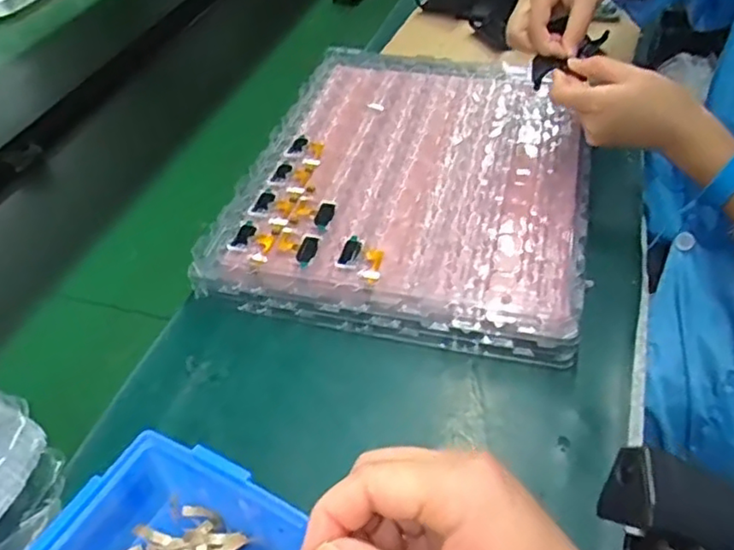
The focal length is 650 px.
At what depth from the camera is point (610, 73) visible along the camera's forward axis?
0.518m

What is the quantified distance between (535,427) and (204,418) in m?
0.229

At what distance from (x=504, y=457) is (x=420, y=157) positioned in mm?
302

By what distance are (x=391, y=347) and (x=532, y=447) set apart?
0.415 feet

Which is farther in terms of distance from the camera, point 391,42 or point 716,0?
point 391,42

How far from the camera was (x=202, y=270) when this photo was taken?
0.516 meters

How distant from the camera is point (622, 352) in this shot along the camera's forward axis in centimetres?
46.2

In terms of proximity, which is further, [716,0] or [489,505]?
[716,0]

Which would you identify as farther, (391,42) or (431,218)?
(391,42)

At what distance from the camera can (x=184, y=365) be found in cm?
48.8

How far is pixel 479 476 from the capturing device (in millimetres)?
226

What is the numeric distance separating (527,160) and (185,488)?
1.327ft

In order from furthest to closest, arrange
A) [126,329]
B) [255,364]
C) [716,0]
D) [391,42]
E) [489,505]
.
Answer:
[391,42], [716,0], [126,329], [255,364], [489,505]

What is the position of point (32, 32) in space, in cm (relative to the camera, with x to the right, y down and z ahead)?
(-55.2, -40.2, 106.8)

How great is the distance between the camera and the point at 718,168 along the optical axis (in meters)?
0.519

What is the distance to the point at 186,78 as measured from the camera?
1.037m

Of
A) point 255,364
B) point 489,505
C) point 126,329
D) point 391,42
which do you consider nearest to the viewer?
point 489,505

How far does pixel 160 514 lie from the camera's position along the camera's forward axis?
15.78 inches

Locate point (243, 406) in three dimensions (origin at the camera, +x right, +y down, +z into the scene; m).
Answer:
(-0.087, 0.093, 0.458)

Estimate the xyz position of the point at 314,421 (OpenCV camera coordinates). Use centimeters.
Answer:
(-3.7, 10.2, 45.1)

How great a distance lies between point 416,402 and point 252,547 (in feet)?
0.491

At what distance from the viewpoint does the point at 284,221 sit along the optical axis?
551 mm

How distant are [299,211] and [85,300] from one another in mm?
198
